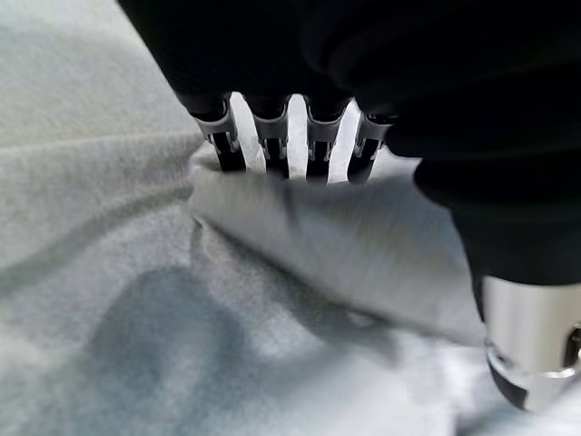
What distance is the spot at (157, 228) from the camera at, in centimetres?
14.7 cm
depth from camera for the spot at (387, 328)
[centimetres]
15.0 cm
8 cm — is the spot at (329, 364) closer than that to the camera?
No
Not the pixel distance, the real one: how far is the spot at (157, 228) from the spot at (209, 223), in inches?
1.0 in
